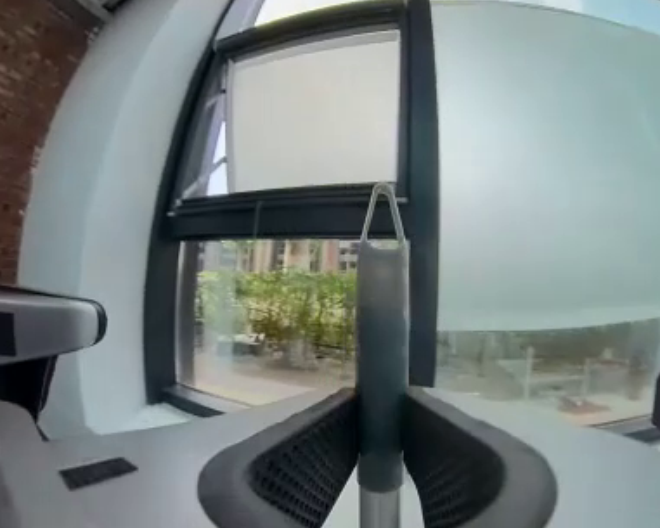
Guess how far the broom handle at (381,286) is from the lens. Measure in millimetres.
Approx. 102 millimetres

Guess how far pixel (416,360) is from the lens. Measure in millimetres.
Approx. 570 millimetres

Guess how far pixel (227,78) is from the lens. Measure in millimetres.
Approx. 1053 millimetres

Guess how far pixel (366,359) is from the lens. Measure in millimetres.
Approx. 103 millimetres

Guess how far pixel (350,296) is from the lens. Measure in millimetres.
Approx. 758 millimetres

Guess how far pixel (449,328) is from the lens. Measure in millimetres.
Approx. 641 millimetres

